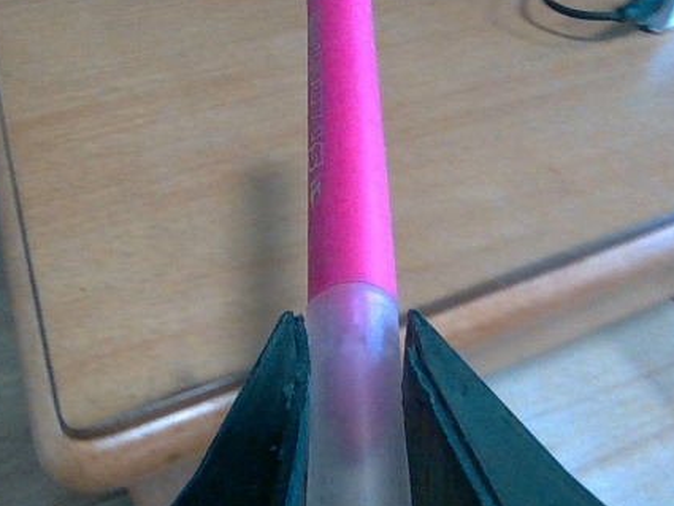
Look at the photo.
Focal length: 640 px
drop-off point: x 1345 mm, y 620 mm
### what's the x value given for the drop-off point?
the drop-off point's x value is 1345 mm.

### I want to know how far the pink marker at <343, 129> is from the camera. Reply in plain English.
Looks like 12.9 cm.

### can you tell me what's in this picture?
a dark gripper is holding a bright pink pen or marker with a translucent end over a wooden surface with a raised, rounded edge.

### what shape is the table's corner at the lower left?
rounded

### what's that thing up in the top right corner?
part of a dark cable

